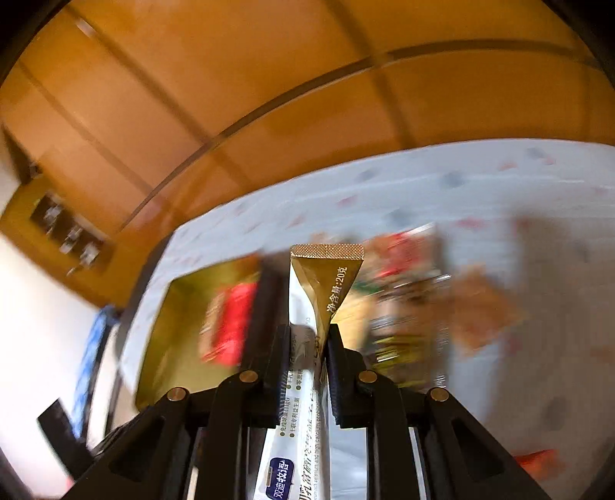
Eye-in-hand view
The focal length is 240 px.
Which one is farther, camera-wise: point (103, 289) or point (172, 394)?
Point (103, 289)
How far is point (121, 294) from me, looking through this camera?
2011 millimetres
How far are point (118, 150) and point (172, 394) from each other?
827 millimetres
